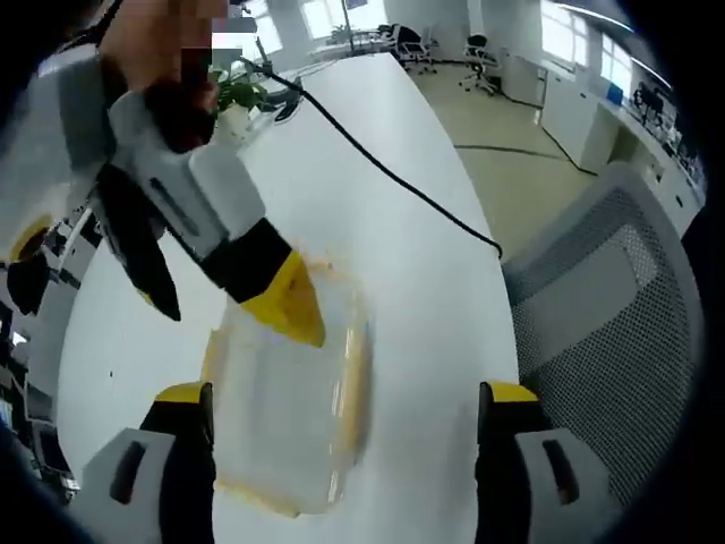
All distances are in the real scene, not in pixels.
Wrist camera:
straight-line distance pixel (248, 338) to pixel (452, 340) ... 8.2 inches
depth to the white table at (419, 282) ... 9.3 inches
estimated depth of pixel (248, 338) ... 9.2 inches
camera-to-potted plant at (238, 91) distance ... 15.3 inches
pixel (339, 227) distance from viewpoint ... 11.5 inches
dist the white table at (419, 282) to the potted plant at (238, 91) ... 22.7 inches
